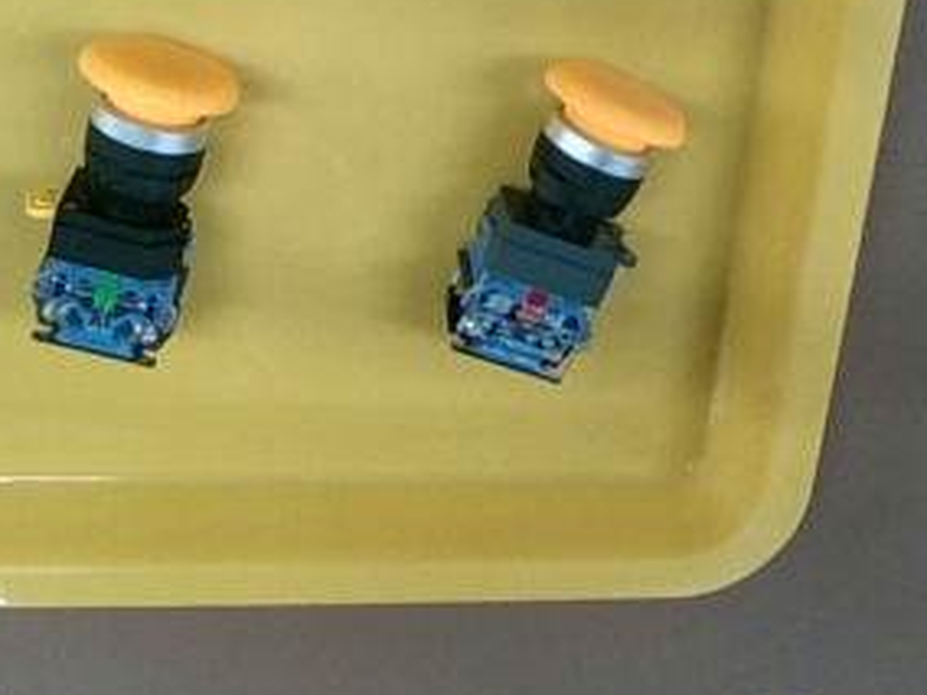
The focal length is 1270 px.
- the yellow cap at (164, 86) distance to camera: 30.0 cm
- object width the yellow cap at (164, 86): 3.5 cm
